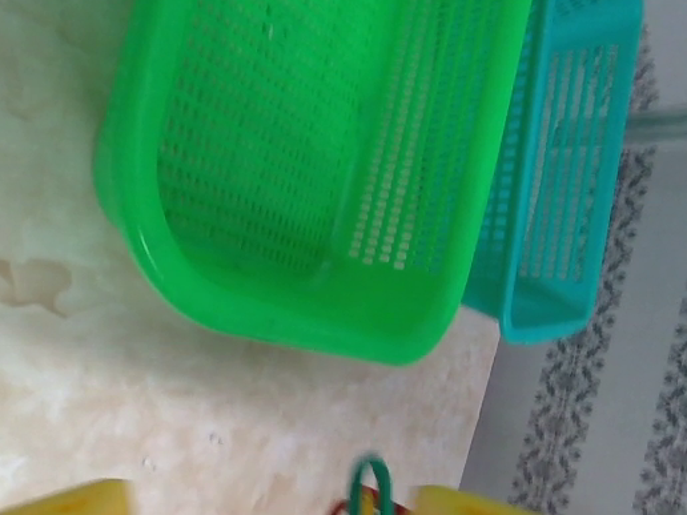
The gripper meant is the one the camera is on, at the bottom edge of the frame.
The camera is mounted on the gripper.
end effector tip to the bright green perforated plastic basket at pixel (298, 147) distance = 0.30 meters
